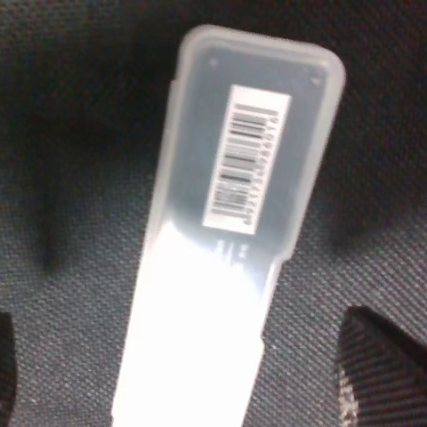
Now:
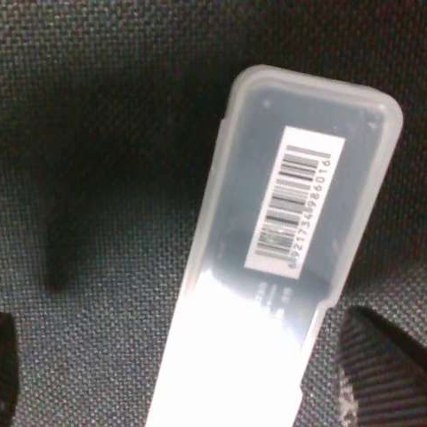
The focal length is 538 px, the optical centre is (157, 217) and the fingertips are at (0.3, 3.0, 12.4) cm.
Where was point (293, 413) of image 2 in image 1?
[256, 365]
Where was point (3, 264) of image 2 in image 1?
out of view
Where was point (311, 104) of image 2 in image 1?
[256, 62]
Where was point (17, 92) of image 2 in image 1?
out of view
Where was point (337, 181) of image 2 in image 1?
[285, 138]
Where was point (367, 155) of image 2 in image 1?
[313, 110]
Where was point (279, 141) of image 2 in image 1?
[228, 100]
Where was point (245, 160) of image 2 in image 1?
[196, 120]
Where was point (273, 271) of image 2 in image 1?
[230, 228]
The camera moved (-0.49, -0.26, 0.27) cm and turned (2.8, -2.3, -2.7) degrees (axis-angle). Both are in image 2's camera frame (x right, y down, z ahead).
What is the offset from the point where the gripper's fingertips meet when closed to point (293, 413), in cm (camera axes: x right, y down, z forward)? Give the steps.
In image 1: (256, 365)
Lens distortion: small
Corrected for the turn = (256, 365) rotated by (-2.8, 2.3, 2.7) degrees = (272, 400)
Disparity in x = 272 − 293 = -21 px
Pixels from centre = 272 − 157 = 115 px
Depth = (focal length × move right − pixels from centre × move ahead) / disparity = (538 × (-0.49) − 115 × 0.27) / (-21) = (-263.62 − 31.05) / (-21) = -294.67 / (-21) = 14.0 cm
Right of the camera = (x − centre x) × depth / focal length = (293 − 157) × 14.0 / 538 = 3.5 cm
Down from the camera = (y − centre y) × depth / focal length = (413 − 217) × 14.0 / 538 = 5.1 cm
Offset = (right, down, depth) − fingertips = (3.5, 5.1, 14.0) − (0.3, 3.0, 12.4) = (3.2, 2.1, 1.6) cm
Is that point where the fingertips would close? no
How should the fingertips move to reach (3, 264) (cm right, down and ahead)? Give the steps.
In image 1: out of view, so can't triangulate
Depth ≈ 14.7 cm
Right of the camera = (x − centre x) × depth / focal length = (3 − 157) × 14.7 / 538 = -4.2 cm
Down from the camera = (y − centre y) × depth / focal length = (264 − 217) × 14.7 / 538 = 1.3 cm
Offset = (right, down, depth) − fingertips = (-4.2, 1.3, 14.7) − (0.3, 3.0, 12.4) = (-4.5, -1.7, 2.3) cm
Is that point where the fingertips would close? no
